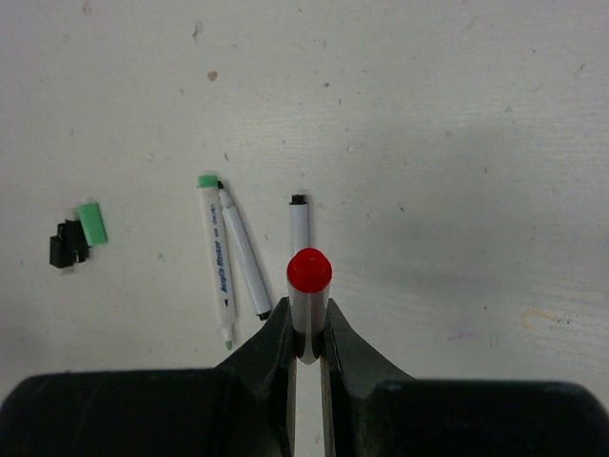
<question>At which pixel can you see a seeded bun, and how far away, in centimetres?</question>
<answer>No seeded bun in view, so I can't say.</answer>
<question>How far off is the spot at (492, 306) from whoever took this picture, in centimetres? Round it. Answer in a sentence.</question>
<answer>From where the picture was taken, the spot at (492, 306) is about 18 cm away.</answer>
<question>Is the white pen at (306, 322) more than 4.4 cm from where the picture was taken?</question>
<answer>yes</answer>
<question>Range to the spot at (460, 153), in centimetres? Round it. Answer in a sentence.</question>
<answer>The estimated depth of the spot at (460, 153) from the camera is 18 cm.</answer>
